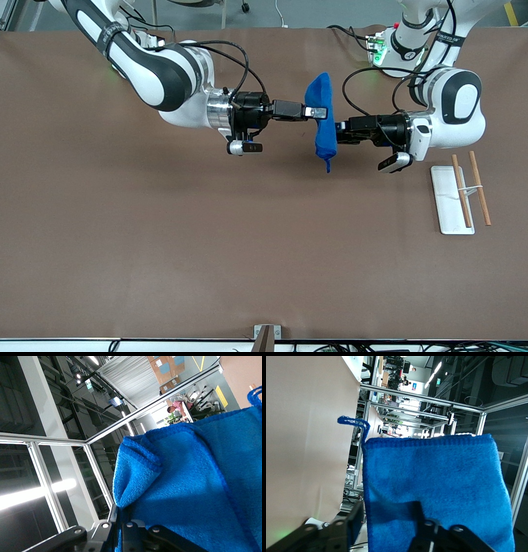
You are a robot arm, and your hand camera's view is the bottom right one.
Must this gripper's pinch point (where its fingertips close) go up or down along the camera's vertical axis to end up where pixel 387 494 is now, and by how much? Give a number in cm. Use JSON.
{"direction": "up", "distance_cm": 2.8}

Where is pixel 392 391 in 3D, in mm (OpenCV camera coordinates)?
(-53, -571, 1398)

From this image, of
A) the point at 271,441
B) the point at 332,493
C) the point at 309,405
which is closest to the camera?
the point at 271,441

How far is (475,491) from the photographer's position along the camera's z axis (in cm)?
14.8

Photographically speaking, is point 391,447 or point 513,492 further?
point 513,492

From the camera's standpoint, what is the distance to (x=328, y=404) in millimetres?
874

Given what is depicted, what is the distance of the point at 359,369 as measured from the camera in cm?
132.7

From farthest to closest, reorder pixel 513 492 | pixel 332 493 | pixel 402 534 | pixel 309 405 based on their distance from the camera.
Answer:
pixel 332 493 → pixel 513 492 → pixel 309 405 → pixel 402 534

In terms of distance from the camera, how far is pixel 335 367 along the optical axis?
2.857ft

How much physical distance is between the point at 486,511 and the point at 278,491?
692 mm

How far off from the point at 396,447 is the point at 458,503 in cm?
7.7

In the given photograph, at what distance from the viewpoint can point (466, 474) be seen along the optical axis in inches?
5.81

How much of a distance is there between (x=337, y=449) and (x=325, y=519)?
524 millimetres

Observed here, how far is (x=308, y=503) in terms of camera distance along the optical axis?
84.3cm

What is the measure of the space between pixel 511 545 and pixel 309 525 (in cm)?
17.8

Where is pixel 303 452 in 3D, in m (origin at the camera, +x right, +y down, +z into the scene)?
(-0.426, -0.013, 0.705)

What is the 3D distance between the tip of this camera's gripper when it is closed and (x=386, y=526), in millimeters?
25

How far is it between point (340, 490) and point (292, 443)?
2.903 feet

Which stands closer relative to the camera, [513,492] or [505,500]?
[505,500]

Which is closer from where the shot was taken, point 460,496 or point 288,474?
point 460,496

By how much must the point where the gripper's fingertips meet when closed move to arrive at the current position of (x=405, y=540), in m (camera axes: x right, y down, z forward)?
(0.016, 0.013, -0.025)

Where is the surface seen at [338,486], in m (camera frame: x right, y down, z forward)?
(-0.508, 0.262, 1.350)

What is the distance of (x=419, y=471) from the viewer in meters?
0.144

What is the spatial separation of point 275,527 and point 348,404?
35.76 inches

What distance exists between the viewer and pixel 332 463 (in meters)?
1.101

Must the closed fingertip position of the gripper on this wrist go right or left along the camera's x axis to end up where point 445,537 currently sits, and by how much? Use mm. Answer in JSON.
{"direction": "right", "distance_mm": 42}

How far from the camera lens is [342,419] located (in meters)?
0.157
